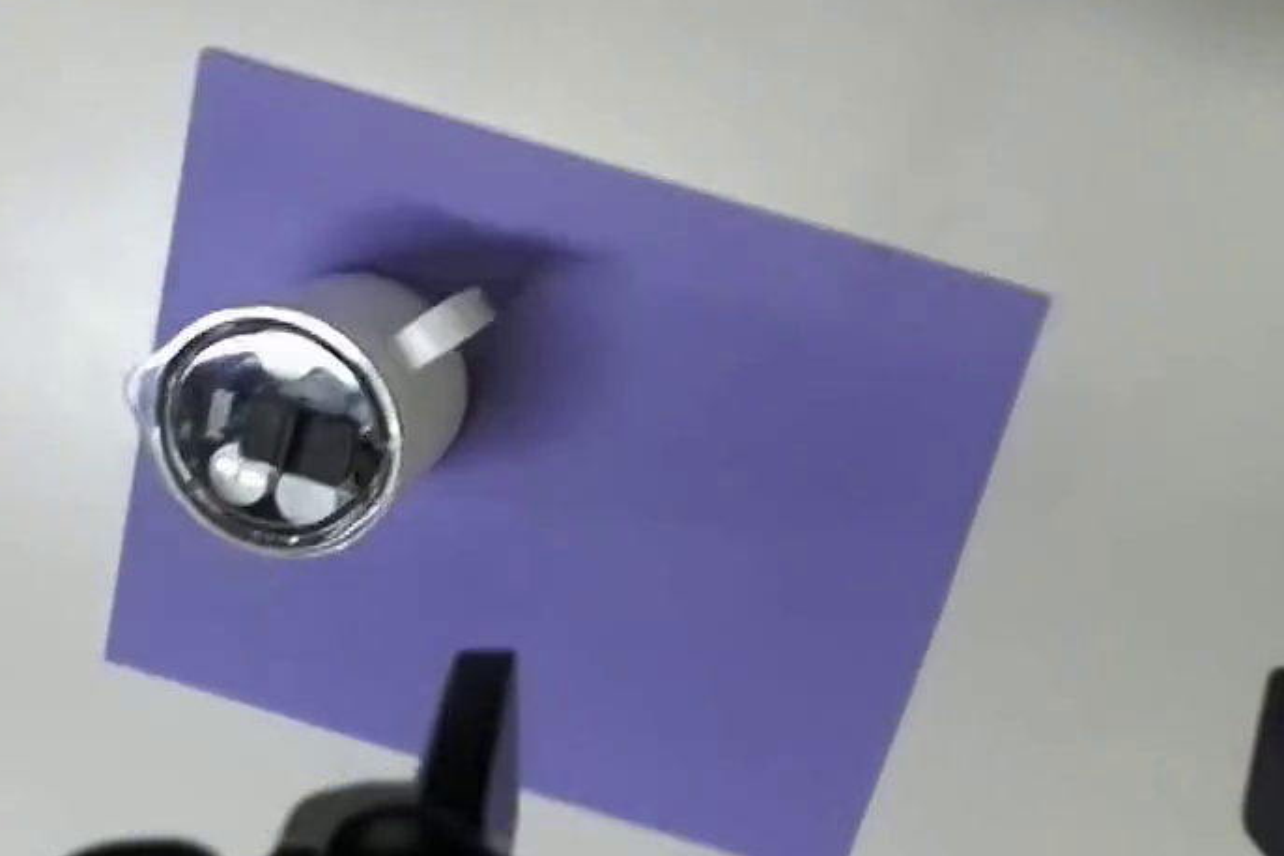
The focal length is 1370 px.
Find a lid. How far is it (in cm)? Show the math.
Location: (275, 374)
Endpoints: (158, 355), (376, 506)
Size in pixels = sqrt((376 - 158)^2 + (506 - 355)^2) = 265 px
Real size: about 8.6 cm
Depth = focal length * real size / size in pixels = 1370 * 8.6 / 265 = 44.5 cm
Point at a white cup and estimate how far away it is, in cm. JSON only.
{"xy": [415, 385], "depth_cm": 46.4}
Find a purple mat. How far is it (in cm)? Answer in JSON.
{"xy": [720, 470], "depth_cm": 53.9}
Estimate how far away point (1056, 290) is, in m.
0.506
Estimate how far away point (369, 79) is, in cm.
50.7
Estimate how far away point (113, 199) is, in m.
0.530
